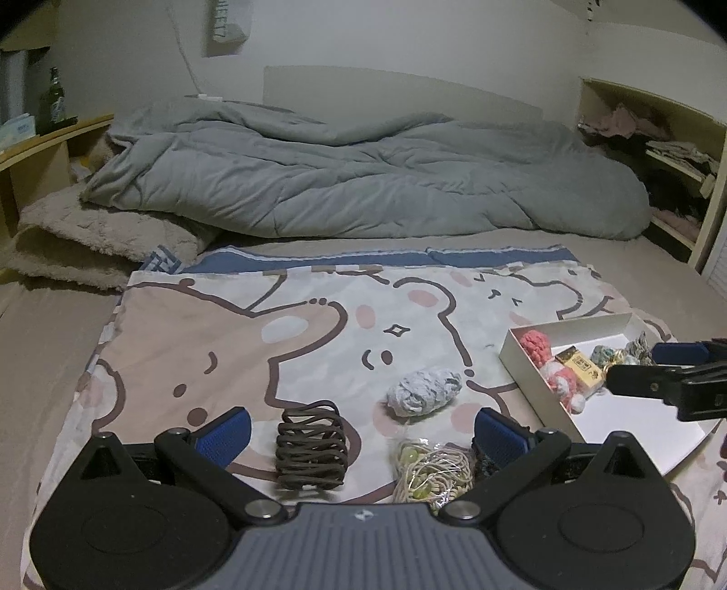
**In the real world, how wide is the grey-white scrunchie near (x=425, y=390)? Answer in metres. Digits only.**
0.047

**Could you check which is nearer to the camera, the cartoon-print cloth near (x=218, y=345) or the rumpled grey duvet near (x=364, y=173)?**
cartoon-print cloth

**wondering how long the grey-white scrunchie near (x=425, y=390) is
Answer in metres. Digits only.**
0.087

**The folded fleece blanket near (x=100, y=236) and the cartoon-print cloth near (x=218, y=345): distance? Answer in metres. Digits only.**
0.343

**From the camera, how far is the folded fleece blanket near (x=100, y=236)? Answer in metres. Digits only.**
0.458

